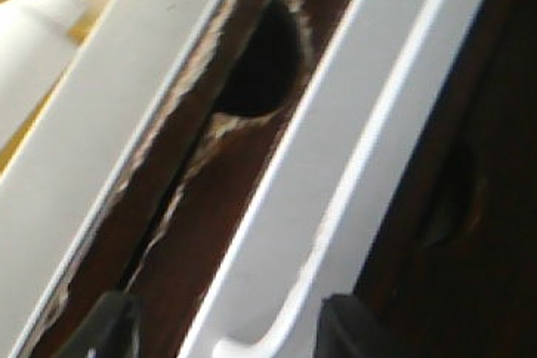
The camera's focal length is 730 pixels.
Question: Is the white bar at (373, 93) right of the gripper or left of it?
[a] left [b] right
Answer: [b] right

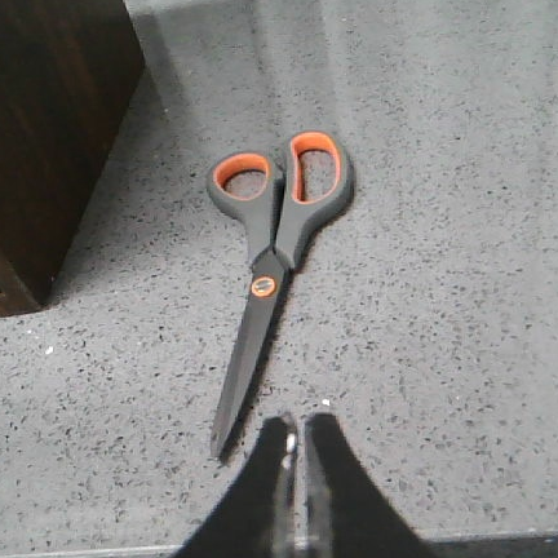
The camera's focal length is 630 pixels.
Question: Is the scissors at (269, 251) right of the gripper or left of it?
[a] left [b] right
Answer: [a] left

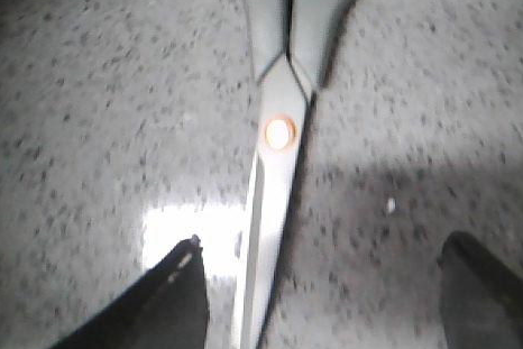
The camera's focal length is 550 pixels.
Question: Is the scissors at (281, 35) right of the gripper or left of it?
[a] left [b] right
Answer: [a] left

